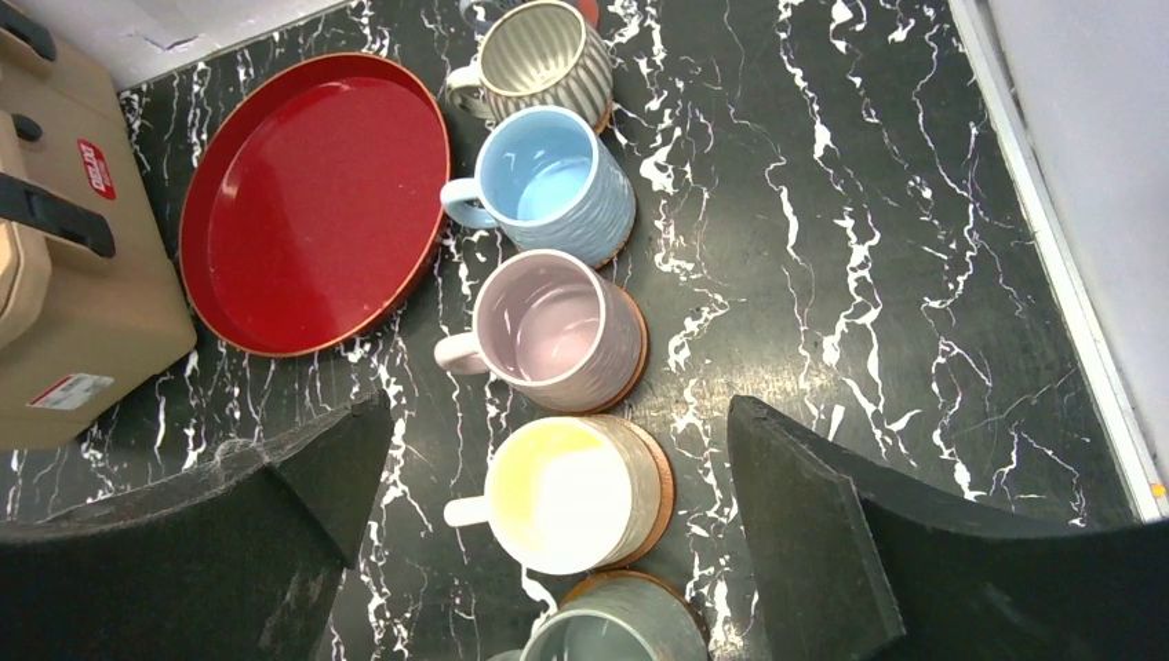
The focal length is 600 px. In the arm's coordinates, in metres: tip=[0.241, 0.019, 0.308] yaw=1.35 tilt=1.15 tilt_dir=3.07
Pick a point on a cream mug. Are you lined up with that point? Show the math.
Cream mug: pixel (570, 499)
Where the gripper would land if lowered vertically: (702, 460)
Error right in the picture ≈ -0.077 m
Error up in the picture ≈ -0.024 m
Picture right, in the arm's axes = (cos(yaw), sin(yaw)) = (cos(1.35), sin(1.35)) = (0.219, 0.976)
Picture up, in the arm's axes = (-sin(yaw), cos(yaw)) = (-0.976, 0.219)
Move = error right × picture right + error up × picture up = -0.077 × (0.219, 0.976) + (-0.024) × (-0.976, 0.219) = (0.007, -0.080) m
Target = tip + move = (0.241, 0.019) + (0.007, -0.080) = (0.248, -0.061) m
Distance to move = √(0.007² + (-0.080)²) = 0.080 m
Lined up (within 0.02 m)? 0.080 ≥ 0.02, so no
